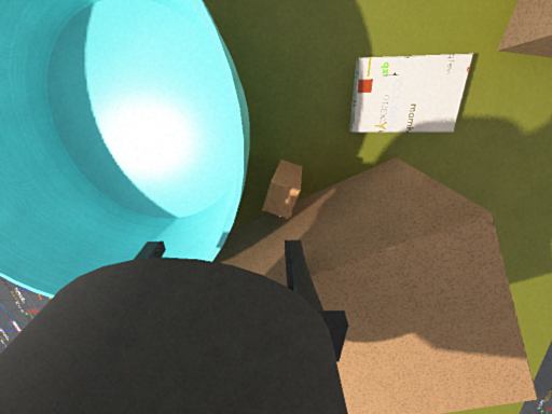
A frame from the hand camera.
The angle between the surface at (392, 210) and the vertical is 0 deg.
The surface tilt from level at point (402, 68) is 0 deg.
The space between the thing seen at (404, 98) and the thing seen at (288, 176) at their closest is 4 centimeters.
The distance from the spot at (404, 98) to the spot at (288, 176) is 9 centimeters.
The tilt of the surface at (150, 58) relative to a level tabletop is 0 deg.
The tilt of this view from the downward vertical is 24 deg.
